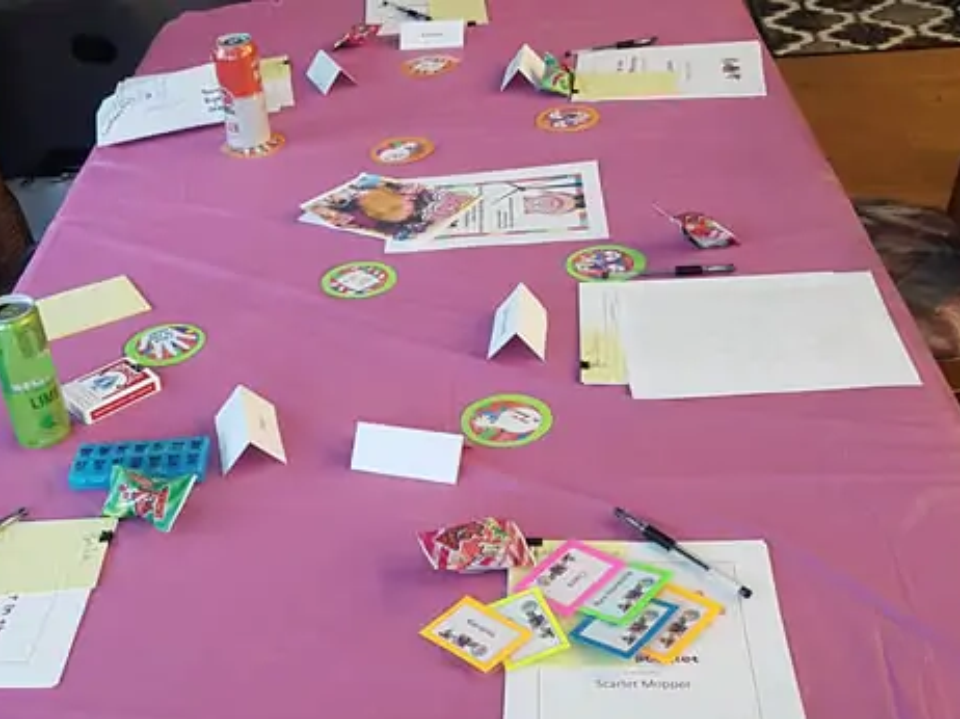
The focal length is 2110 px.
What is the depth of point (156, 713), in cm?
174.6
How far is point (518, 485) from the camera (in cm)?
194.6
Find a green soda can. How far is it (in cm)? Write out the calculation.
Pixel: (25, 370)
Endpoints: (3, 298), (48, 445)
Apparent size = sqrt((48 - 3)^2 + (445 - 298)^2) = 154 px
Physical size ≈ 14.7 cm
Depth = focal length * physical size / apparent size = 2110 * 14.7 / 154 = 201.4 cm
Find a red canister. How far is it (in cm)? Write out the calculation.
Pixel: (242, 92)
Endpoints: (233, 34), (250, 150)
Apparent size = sqrt((250 - 233)^2 + (150 - 34)^2) = 117 px
Physical size ≈ 14.3 cm
Depth = focal length * physical size / apparent size = 2110 * 14.3 / 117 = 257.9 cm
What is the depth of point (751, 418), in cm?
200.1
